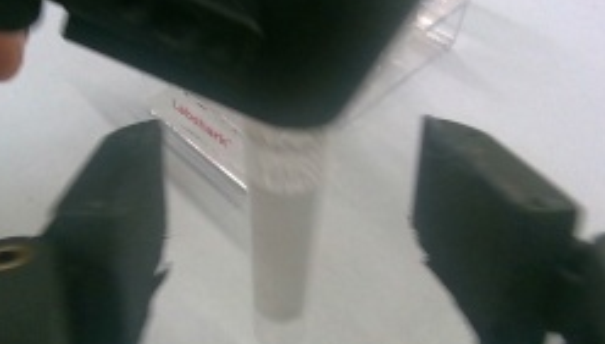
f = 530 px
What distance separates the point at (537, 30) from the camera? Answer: 32.2 cm.
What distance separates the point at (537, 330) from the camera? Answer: 8.5 cm.
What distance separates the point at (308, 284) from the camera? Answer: 20.5 cm.
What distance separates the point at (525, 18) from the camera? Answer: 32.9 cm.
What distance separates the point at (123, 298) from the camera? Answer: 7.3 cm.
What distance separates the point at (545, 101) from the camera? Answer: 28.1 cm.
